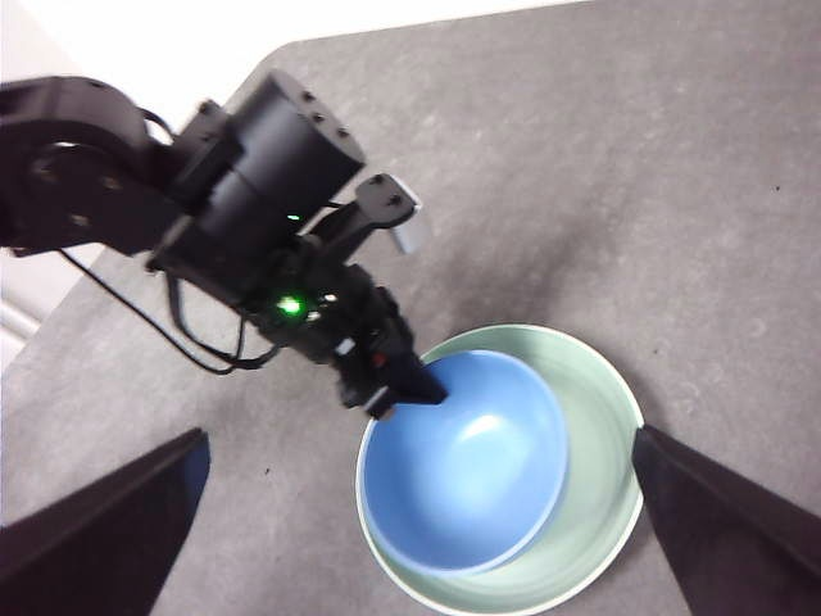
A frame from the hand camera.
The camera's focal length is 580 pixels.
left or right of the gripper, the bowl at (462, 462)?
I'm going with right.
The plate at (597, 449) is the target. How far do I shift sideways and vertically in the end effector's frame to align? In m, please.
Move the gripper 0.12 m right and 0.16 m down.
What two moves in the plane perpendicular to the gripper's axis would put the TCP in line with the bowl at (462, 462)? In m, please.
The in-plane displacement from the gripper axis to the bowl at (462, 462) amounts to 0.03 m right and 0.17 m down.
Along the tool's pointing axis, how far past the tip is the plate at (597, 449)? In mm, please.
221 mm from the fingertips.
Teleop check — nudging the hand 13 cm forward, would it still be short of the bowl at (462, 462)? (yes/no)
Yes.
